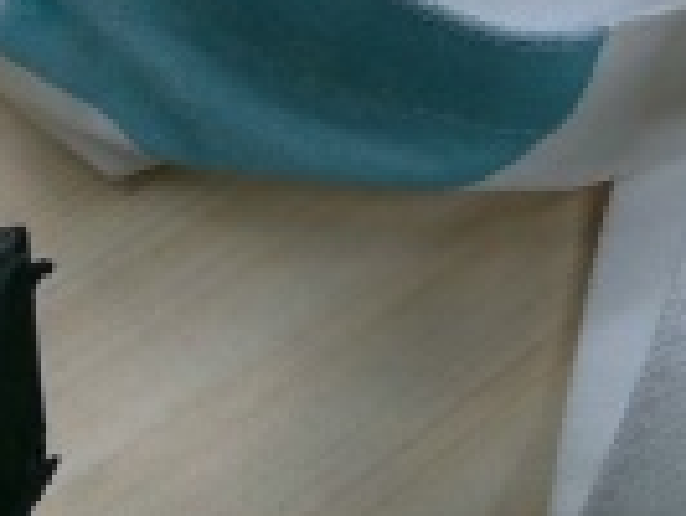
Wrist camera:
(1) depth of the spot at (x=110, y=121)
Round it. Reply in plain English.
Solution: Roughly 7 inches from the viewpoint.
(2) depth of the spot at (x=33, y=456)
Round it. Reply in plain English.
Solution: Roughly 4 inches from the viewpoint.
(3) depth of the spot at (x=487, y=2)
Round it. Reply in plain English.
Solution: Roughly 6 inches from the viewpoint.
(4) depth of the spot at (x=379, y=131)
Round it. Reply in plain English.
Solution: Roughly 6 inches from the viewpoint.
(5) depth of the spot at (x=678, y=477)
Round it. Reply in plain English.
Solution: Roughly 5 inches from the viewpoint.
